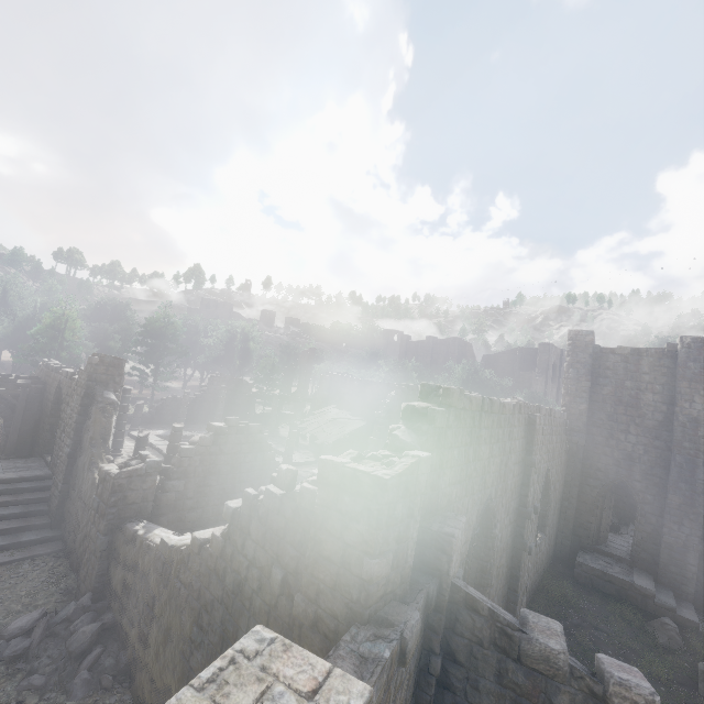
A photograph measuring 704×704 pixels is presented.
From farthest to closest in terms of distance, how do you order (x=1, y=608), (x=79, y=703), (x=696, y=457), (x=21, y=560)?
1. (x=696, y=457)
2. (x=21, y=560)
3. (x=1, y=608)
4. (x=79, y=703)

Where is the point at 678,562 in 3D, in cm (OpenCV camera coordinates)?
(1564, 1010, 1688)

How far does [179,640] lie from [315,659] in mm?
7179

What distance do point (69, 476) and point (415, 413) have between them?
15.6 metres

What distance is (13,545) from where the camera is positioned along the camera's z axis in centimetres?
1316

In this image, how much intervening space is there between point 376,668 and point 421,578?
7.73 ft

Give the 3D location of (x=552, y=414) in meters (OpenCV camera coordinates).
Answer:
(8.97, 2.78, 15.73)

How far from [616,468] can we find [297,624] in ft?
67.2

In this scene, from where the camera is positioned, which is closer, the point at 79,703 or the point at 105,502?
the point at 79,703

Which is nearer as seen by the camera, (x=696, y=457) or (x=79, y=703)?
(x=79, y=703)

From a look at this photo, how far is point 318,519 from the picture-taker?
18.5ft

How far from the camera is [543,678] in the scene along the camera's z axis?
566cm

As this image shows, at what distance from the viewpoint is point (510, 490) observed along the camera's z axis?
37.7 feet

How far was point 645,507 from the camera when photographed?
1820 centimetres

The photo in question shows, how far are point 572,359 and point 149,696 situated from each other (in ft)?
76.1

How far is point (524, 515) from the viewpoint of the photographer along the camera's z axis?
12273 millimetres

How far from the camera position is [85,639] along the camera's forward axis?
9359mm

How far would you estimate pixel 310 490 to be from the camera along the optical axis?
619 centimetres

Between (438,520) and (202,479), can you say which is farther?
(202,479)

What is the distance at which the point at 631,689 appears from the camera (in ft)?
17.1

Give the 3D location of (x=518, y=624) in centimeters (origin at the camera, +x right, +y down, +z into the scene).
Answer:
(294, 481, 621)

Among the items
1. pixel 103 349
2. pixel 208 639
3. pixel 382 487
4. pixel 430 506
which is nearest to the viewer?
pixel 382 487

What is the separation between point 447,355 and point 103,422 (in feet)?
140
